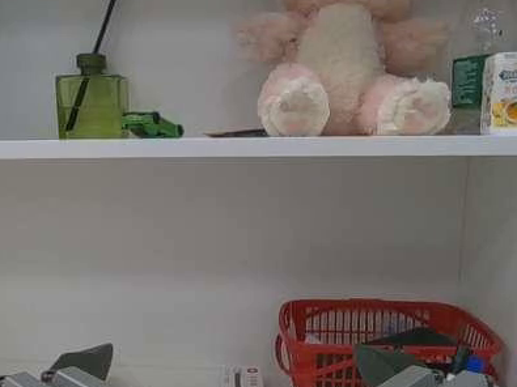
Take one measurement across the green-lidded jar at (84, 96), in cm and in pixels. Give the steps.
True span ≈ 9.7 cm
Edge pixels: (56, 96), (127, 96)
Apparent span = 127 − 56 = 71 px
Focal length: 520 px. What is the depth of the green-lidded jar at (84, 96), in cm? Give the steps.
Depth = focal length × true span / apparent span = 520 × 9.7 / 71 = 71.0 cm
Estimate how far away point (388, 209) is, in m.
0.72
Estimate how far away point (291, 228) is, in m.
0.74
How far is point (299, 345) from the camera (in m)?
0.59
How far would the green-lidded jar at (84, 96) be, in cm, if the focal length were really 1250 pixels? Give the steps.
Depth = focal length × true span / apparent span = 1250 × 9.7 / 71 = 170.8 cm
